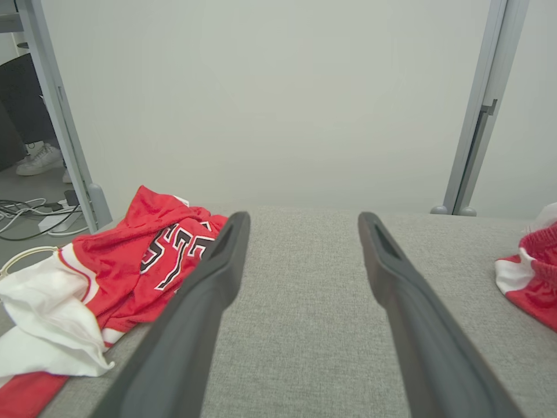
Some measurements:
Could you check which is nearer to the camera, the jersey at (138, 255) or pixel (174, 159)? jersey at (138, 255)
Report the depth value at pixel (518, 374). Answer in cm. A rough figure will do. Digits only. 18
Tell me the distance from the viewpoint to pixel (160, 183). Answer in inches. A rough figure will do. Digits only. 32
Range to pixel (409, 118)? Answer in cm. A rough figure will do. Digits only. 59
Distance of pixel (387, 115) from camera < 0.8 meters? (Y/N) Y.
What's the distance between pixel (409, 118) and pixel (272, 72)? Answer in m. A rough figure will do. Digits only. 0.32
